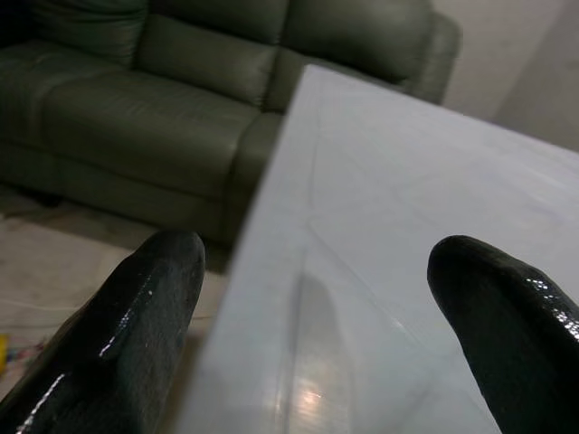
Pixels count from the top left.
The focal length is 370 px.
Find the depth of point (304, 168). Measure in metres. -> About 0.302 m from the camera.
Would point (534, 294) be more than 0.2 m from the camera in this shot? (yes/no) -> No.
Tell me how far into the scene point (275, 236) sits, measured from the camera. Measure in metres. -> Around 0.210 m.
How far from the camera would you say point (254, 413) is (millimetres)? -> That's 122 mm.
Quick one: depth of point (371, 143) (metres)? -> Somewhere near 0.417 m.
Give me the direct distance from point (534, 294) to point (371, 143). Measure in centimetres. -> Straight line: 36.3 cm.
